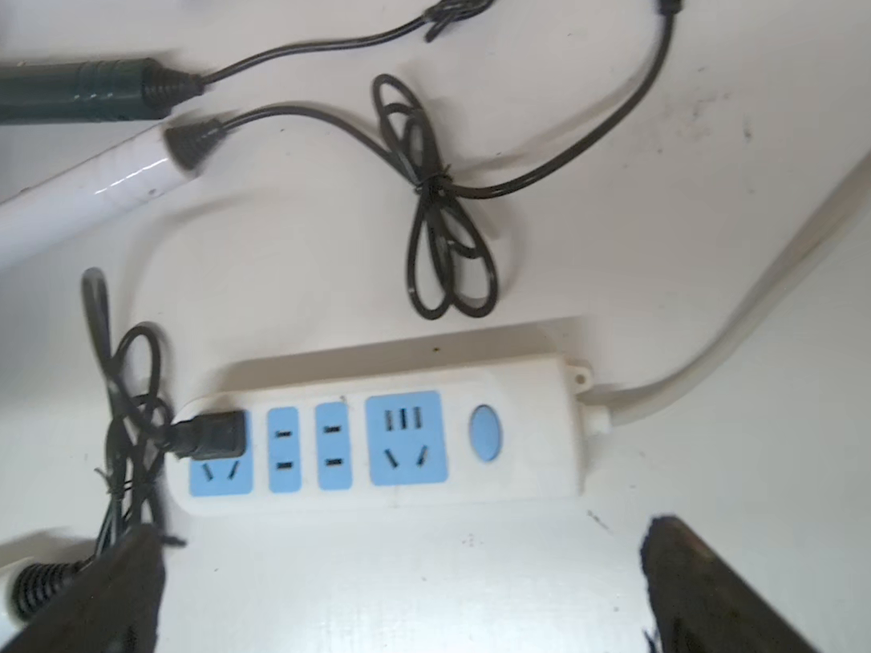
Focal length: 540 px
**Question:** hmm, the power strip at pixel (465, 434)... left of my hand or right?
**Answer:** right

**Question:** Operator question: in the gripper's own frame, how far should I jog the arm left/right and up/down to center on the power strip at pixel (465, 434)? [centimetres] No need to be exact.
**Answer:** right: 3 cm and down: 7 cm

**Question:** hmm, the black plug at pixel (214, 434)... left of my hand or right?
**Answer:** left

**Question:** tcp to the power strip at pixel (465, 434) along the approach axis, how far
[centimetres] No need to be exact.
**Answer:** 10 cm

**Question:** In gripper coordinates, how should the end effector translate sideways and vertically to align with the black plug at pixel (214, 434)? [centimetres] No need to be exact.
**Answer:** left: 8 cm and down: 9 cm

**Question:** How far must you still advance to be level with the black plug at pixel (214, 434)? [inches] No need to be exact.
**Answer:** 5 in

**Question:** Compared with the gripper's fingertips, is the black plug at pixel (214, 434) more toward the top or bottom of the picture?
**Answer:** top

